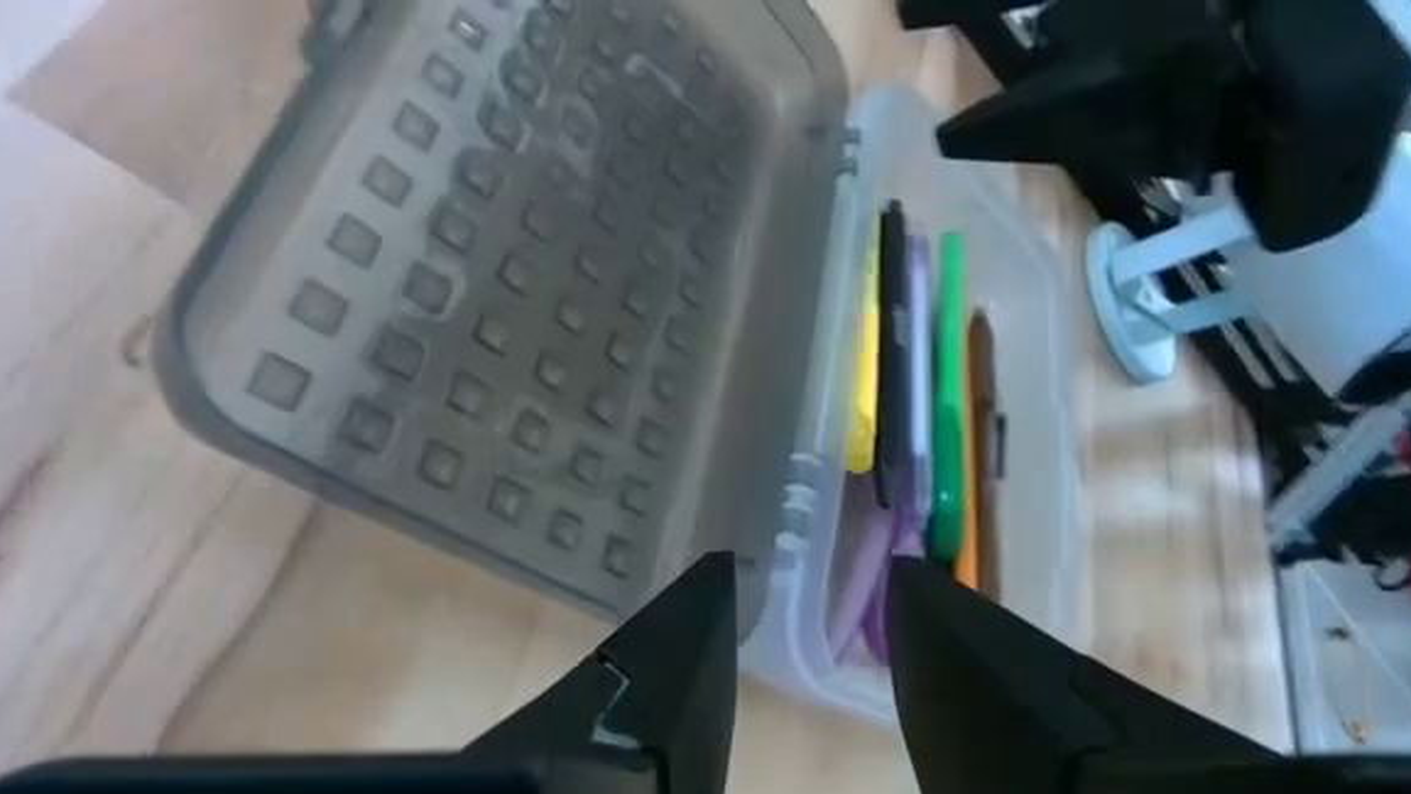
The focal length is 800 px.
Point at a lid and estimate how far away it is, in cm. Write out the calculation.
Position in the image: (493, 314)
Edge pixels: (217, 222), (811, 326)
Size in pixels = sqrt((811 - 217)^2 + (326 - 222)^2) = 603 px
Real size: about 15.2 cm
Depth = focal length * real size / size in pixels = 800 * 15.2 / 603 = 20.2 cm
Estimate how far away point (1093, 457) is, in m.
0.423
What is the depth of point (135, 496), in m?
0.137
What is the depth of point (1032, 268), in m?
0.413
